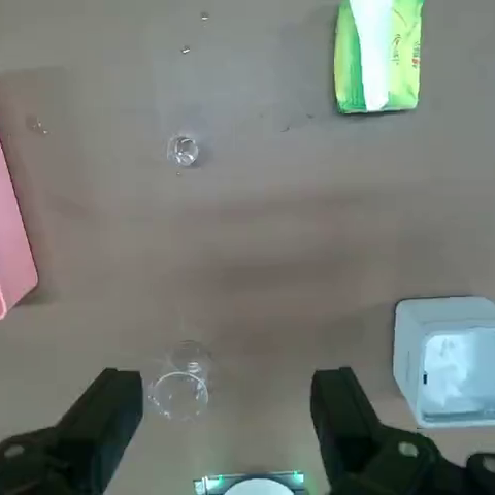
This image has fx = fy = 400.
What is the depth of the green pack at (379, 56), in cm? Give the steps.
Actual size ≈ 10.5 cm
Opposite edges: (334, 56), (420, 56)
Size in the image = 420 − 334 = 86 px
Distance from the camera = focal length × actual size / size in the image = 400 × 10.5 / 86 = 48.8 cm
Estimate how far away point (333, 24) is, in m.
0.51
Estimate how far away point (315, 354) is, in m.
0.64
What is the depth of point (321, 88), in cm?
53.5
